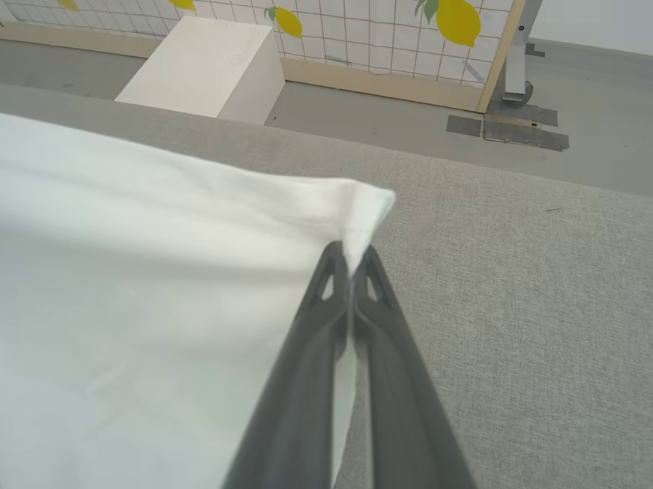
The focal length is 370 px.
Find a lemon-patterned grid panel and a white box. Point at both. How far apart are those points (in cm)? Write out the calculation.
Lemon-patterned grid panel: pixel (342, 1), depth ≈ 69.0 cm
White box: pixel (209, 70), depth ≈ 73.1 cm
Gap across the image ≈ 28.8 cm
Depth gap = 73.1 − 69.0 = 4.1 cm
Straight-line distance = √(gap across the image² + depth gap²) = √(28.8² + 4.1²) = 29.1 cm
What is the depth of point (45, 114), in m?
0.376
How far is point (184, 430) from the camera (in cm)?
19.8
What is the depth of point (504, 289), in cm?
24.9
